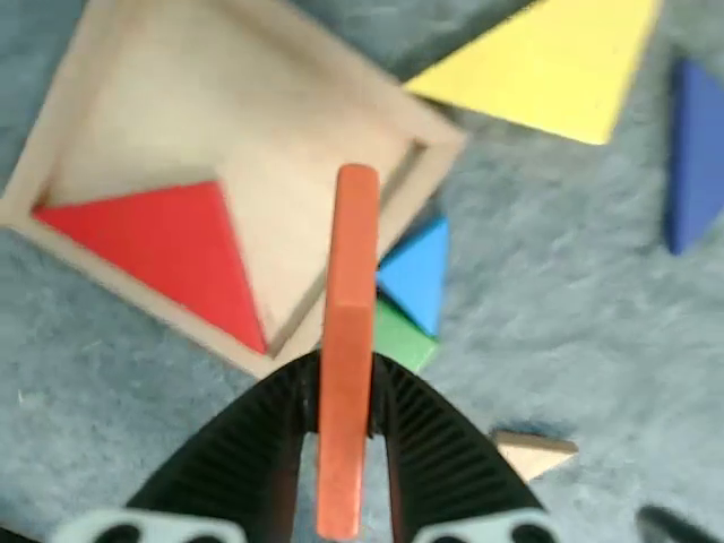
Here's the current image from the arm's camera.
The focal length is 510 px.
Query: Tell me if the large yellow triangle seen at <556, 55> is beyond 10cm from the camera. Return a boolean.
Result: true
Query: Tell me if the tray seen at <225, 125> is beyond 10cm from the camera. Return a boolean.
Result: true
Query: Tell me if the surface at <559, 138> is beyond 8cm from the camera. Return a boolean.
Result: true
